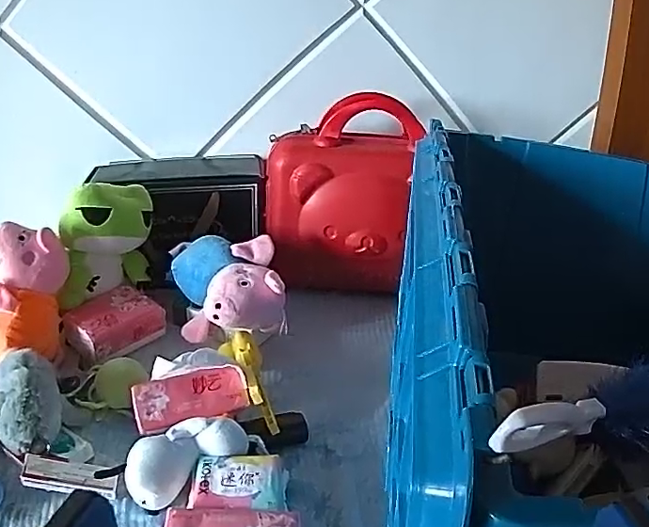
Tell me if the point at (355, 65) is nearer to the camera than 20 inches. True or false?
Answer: False
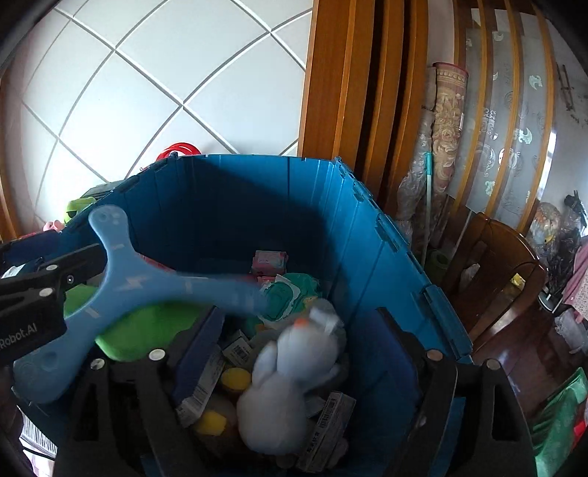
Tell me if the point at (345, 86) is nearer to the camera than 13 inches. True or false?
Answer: False
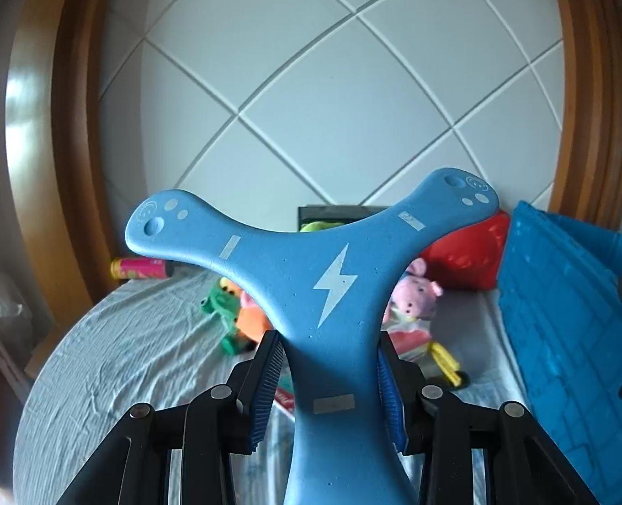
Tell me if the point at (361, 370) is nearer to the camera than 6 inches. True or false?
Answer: True
